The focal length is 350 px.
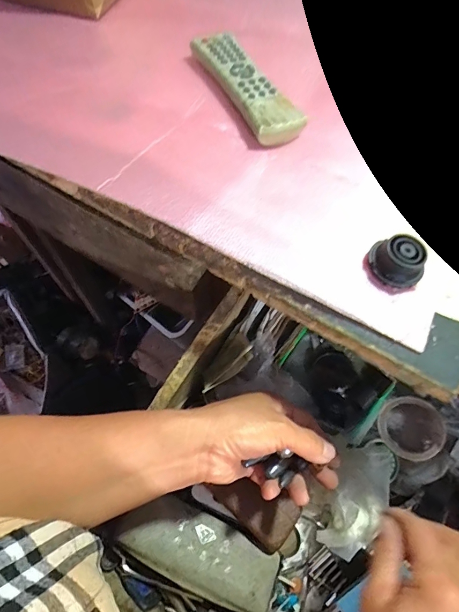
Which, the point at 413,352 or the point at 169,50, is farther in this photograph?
the point at 169,50

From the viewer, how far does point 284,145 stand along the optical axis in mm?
323

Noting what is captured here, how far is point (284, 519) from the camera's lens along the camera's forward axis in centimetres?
32.5

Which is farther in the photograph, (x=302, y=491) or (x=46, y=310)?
(x=46, y=310)

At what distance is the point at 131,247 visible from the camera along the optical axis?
15.49 inches

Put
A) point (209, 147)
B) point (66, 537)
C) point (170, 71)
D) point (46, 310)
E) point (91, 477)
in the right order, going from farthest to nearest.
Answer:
point (46, 310), point (170, 71), point (209, 147), point (91, 477), point (66, 537)

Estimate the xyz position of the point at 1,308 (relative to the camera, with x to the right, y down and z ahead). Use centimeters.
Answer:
(-61.2, 0.6, 93.9)

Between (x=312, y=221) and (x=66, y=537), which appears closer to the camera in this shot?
(x=66, y=537)

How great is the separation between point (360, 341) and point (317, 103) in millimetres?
257

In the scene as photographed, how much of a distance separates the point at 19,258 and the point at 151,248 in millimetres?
874

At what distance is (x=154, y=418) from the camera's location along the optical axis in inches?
10.35

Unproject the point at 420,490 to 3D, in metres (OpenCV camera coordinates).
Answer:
(0.190, 0.183, 0.349)

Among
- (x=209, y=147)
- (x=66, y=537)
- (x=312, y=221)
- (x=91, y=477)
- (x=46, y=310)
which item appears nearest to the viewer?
(x=66, y=537)

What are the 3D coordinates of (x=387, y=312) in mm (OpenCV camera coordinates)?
(111, 5, 247)

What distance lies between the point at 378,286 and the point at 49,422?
0.266m

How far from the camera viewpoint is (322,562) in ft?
1.112

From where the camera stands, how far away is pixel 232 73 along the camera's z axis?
1.117 ft

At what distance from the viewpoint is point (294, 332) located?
0.371 meters

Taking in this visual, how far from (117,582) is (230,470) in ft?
0.549

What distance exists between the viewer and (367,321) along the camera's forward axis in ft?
0.793

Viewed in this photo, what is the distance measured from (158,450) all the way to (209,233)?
162mm

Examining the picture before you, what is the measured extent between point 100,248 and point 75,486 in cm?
29.9

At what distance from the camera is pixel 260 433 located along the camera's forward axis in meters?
0.266
